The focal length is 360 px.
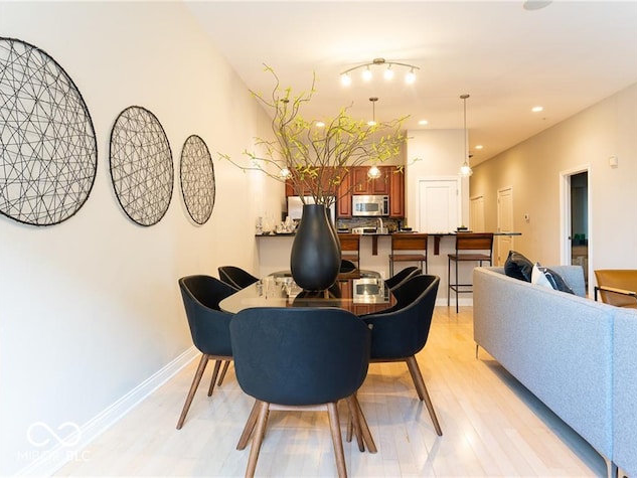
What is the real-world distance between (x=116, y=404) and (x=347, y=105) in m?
4.44

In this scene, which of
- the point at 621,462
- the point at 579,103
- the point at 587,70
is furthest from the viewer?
the point at 579,103

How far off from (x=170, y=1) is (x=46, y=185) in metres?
1.87

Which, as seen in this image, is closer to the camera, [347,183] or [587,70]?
[587,70]

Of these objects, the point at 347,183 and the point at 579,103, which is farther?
the point at 347,183

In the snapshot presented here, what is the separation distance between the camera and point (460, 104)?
5077mm

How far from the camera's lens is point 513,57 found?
371 cm

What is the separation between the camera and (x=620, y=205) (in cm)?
458

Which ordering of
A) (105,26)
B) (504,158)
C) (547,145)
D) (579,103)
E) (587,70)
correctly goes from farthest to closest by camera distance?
(504,158), (547,145), (579,103), (587,70), (105,26)

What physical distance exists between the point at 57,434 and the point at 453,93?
5095 mm

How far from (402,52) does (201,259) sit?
2.85m

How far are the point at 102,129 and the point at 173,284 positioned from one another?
4.07 feet

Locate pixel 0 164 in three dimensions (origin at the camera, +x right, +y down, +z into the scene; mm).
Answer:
(-1276, -299, 1436)

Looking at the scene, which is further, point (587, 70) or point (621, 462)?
point (587, 70)

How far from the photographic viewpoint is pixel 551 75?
416cm

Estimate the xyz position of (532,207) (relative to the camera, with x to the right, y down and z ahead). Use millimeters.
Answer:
(4148, -603, 6876)

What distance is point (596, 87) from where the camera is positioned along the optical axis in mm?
4461

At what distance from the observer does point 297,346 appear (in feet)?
4.22

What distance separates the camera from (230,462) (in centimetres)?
168

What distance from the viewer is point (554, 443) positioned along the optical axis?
179 centimetres

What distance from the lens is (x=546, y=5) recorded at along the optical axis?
284 centimetres

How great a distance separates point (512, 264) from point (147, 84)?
2867 mm

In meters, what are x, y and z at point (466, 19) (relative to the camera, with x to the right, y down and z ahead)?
(1.27, -1.88, 3.05)
